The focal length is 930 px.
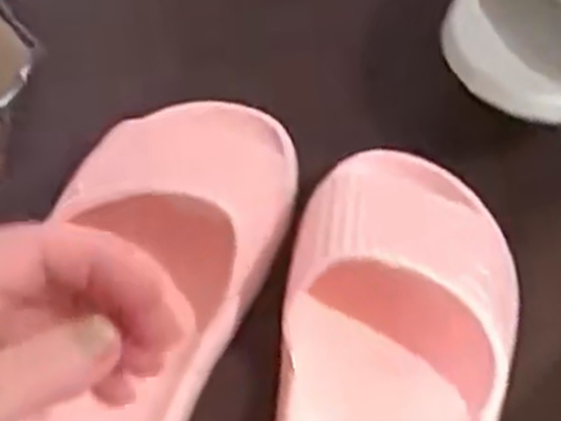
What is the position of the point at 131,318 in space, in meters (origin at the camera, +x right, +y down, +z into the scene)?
(-0.048, 0.035, 0.295)

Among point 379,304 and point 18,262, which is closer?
point 18,262

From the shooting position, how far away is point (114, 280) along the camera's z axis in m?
0.28

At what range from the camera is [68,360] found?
0.27m

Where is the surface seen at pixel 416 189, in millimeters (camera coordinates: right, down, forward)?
(62, -9, 429)

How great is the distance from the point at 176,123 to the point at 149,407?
0.491 feet

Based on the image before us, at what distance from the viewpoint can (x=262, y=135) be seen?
0.45 metres

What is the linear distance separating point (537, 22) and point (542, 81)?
0.114ft

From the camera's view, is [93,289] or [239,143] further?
[239,143]

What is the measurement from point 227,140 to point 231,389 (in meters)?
0.12

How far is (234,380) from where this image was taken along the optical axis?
16.65 inches

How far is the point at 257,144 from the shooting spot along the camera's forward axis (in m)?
0.44

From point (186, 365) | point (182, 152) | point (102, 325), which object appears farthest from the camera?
point (182, 152)

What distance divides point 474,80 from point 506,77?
0.050 ft

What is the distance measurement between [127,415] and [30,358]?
0.386 feet

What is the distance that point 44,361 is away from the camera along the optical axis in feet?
0.87

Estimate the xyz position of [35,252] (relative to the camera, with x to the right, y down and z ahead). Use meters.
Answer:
(-0.075, 0.013, 0.280)

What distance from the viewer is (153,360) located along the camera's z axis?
308 mm

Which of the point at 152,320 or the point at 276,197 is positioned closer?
the point at 152,320

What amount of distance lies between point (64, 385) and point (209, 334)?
0.395 feet

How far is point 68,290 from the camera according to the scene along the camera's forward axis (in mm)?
286

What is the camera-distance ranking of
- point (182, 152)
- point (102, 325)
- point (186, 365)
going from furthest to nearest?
point (182, 152) > point (186, 365) > point (102, 325)

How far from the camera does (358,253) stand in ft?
1.22
